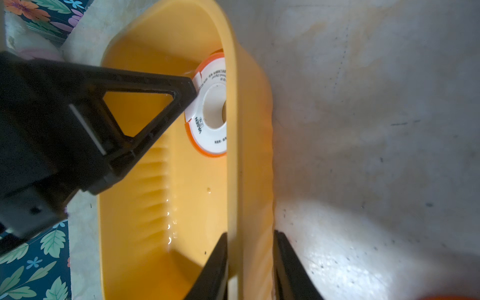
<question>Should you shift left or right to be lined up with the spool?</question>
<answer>left</answer>
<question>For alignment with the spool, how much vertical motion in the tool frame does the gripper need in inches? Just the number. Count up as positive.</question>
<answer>+1.9</answer>
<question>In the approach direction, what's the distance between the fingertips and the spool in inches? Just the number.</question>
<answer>2.7</answer>
